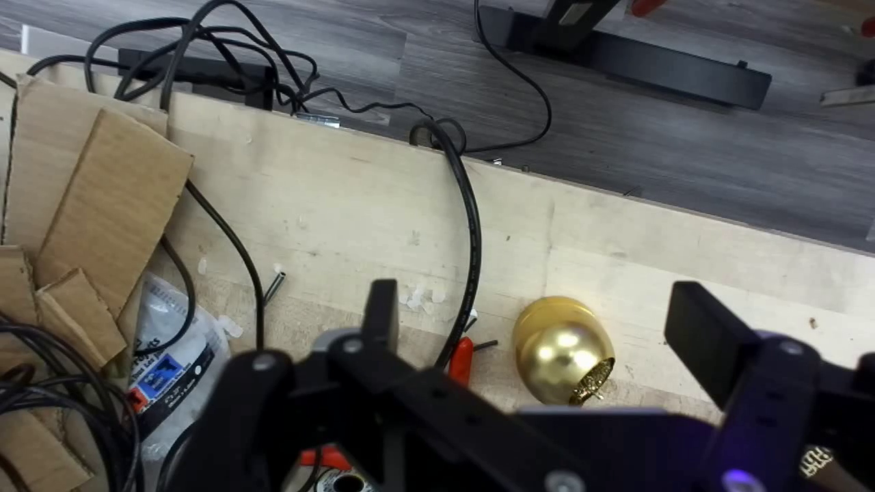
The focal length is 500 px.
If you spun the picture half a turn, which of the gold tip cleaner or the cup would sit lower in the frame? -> the gold tip cleaner
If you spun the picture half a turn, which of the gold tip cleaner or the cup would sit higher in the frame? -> the cup
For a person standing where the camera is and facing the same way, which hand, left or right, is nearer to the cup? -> right
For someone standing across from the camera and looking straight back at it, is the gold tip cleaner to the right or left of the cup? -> right
